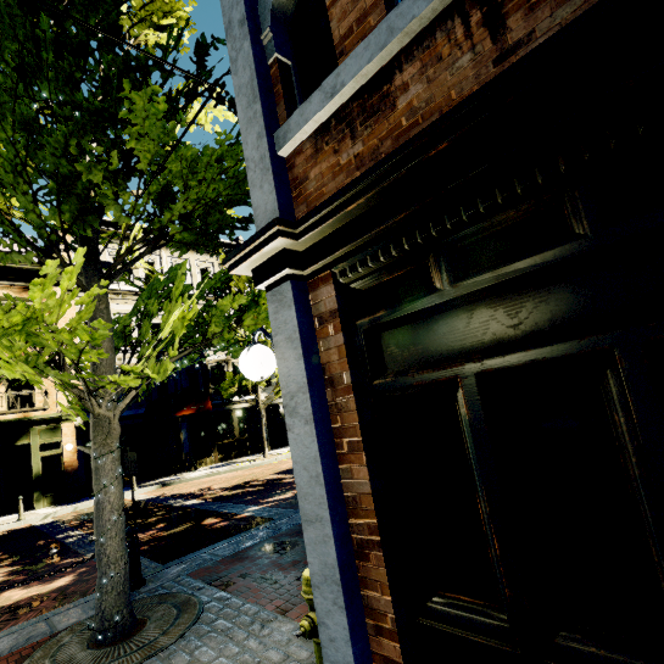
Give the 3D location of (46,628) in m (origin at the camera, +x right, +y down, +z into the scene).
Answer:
(-3.69, 3.84, 4.96)

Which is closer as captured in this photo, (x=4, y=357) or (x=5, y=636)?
(x=4, y=357)

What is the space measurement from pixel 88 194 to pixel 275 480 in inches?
468

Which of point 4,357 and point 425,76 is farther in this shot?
point 4,357

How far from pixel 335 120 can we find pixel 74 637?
6.20m

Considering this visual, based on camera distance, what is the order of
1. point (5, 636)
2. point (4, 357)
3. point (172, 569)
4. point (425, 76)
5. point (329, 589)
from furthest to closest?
point (172, 569)
point (5, 636)
point (4, 357)
point (329, 589)
point (425, 76)

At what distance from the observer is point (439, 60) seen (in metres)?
2.11

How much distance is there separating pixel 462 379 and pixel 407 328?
0.51 meters

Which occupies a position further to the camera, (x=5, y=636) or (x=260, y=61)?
(x=5, y=636)

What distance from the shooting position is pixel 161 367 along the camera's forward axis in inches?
152

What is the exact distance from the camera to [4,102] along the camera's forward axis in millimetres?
3976

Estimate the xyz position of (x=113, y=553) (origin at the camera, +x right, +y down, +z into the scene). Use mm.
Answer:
(-2565, 2622, 4536)

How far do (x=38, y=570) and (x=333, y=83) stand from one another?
10552 millimetres

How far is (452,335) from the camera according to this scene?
2.26m

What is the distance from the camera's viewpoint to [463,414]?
2.18 meters

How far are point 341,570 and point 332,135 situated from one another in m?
2.85

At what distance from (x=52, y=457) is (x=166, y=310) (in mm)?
17835

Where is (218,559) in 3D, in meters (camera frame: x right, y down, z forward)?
(-1.87, 3.78, 6.35)

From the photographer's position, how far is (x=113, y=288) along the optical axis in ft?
69.2

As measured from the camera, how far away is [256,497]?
38.0ft

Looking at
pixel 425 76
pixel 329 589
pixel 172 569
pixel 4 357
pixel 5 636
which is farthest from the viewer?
pixel 172 569

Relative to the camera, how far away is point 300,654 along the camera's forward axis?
136 inches

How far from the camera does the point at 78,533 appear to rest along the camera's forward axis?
36.5ft
